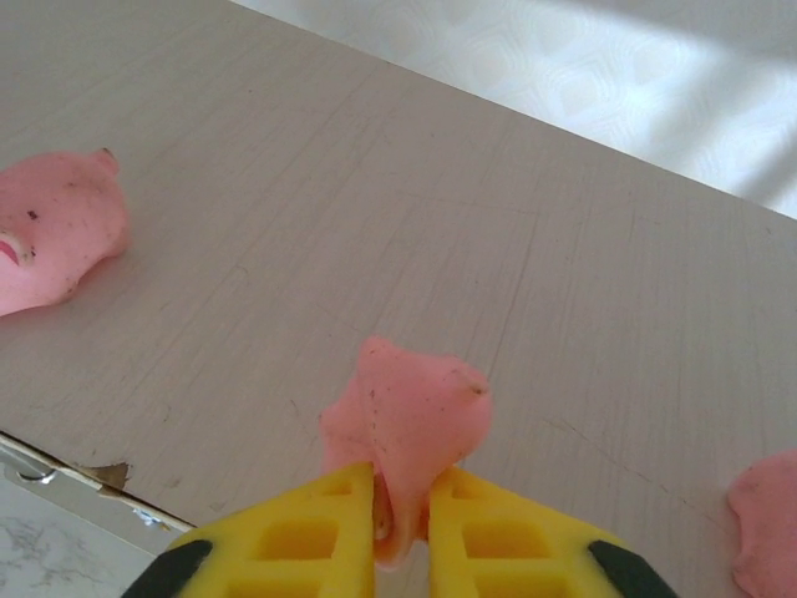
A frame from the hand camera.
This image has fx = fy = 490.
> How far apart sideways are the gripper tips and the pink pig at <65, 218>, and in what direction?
left by 80 mm
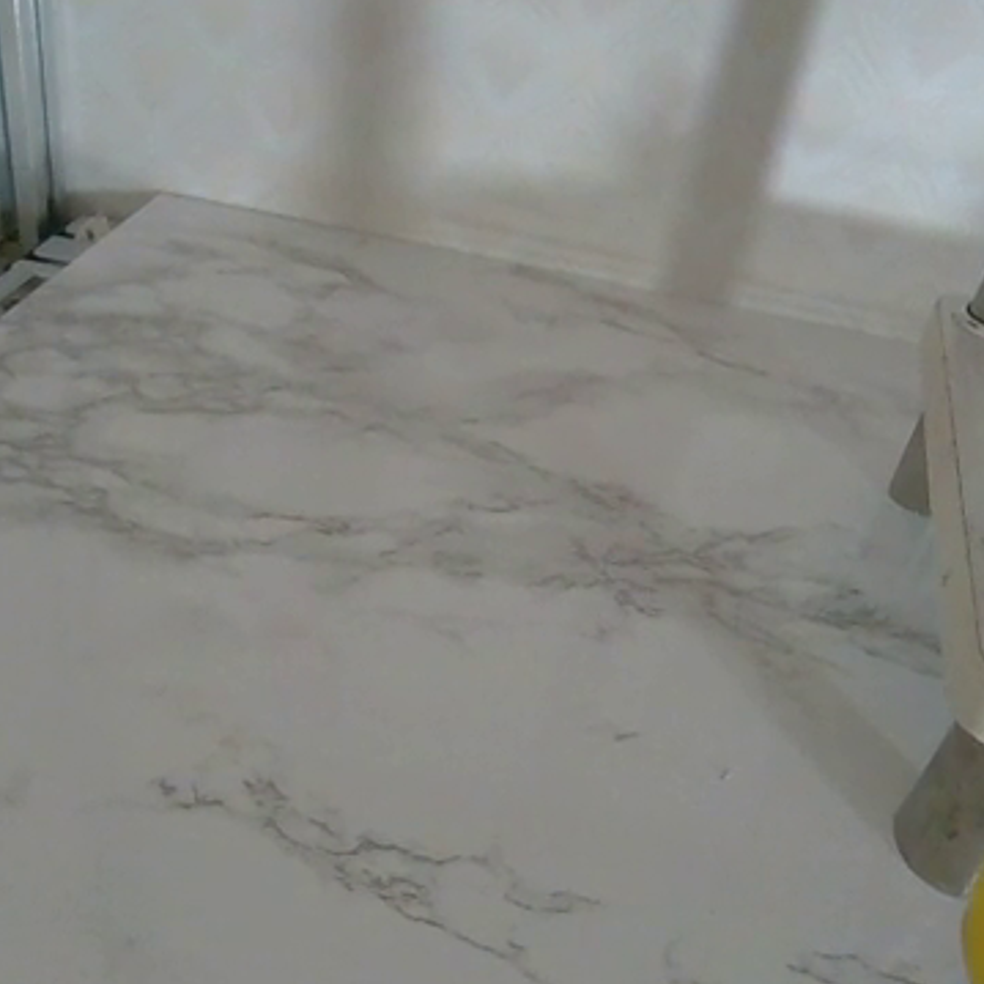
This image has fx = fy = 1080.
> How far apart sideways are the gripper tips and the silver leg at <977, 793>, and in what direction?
right by 114 mm
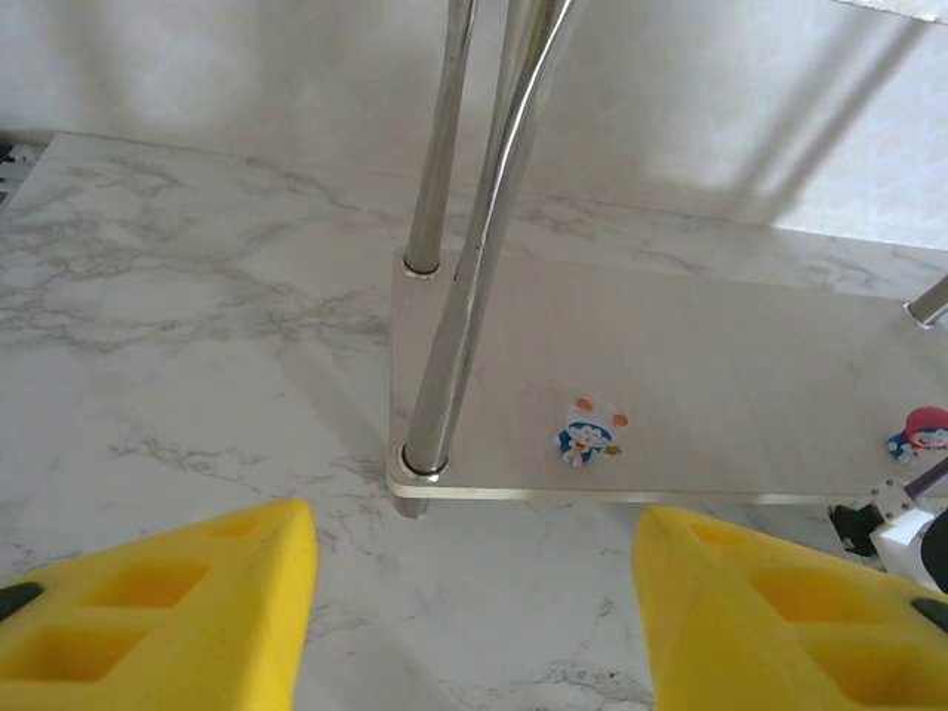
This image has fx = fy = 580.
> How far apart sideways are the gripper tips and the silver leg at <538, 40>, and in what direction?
right by 14 mm
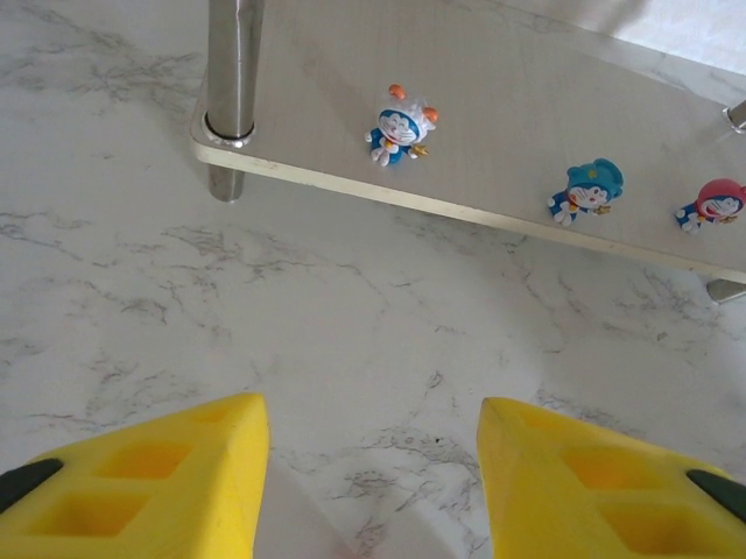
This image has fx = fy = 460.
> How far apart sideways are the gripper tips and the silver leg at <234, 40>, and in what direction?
left by 65 mm
